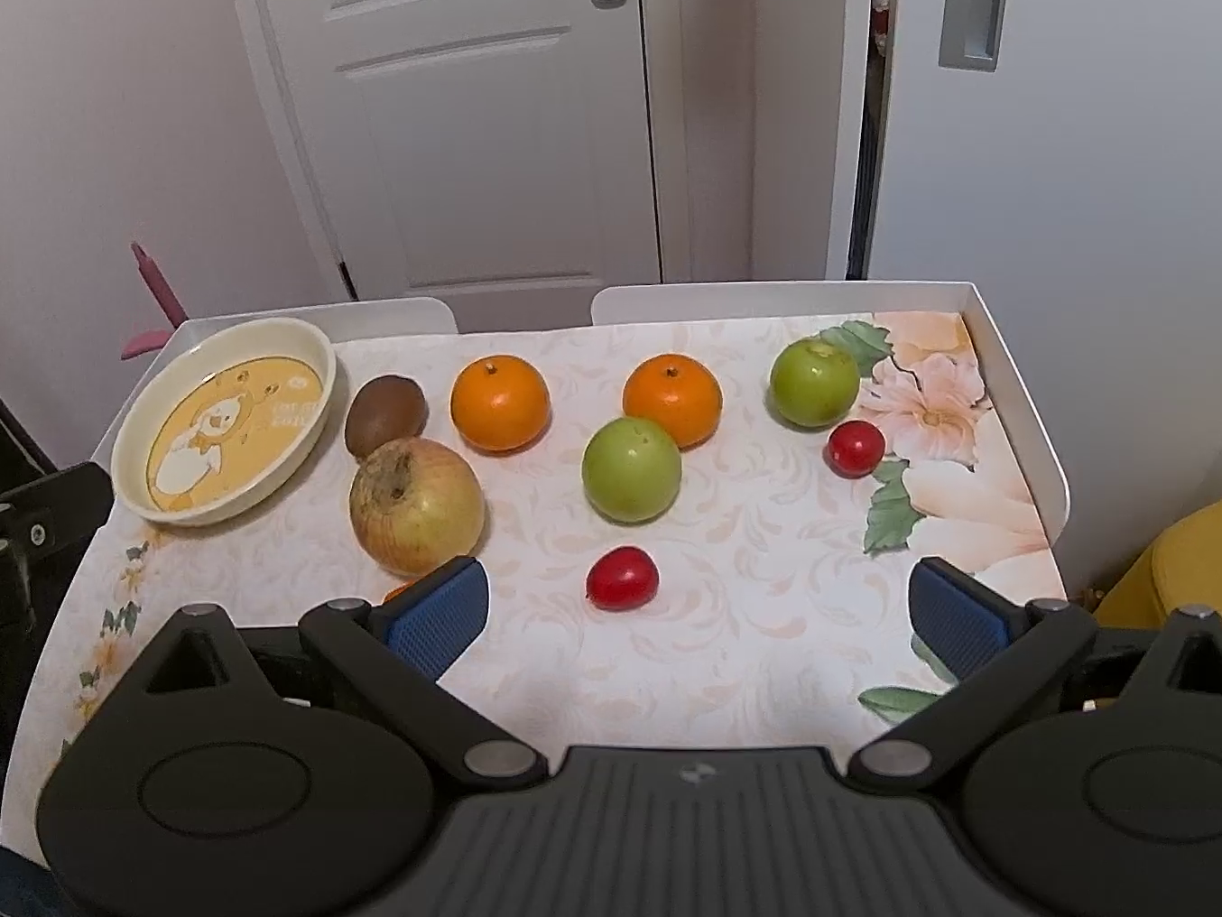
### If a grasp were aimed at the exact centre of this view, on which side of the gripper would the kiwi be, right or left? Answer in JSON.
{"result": "left"}

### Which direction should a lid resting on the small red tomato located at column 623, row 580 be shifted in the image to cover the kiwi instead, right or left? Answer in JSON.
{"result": "left"}

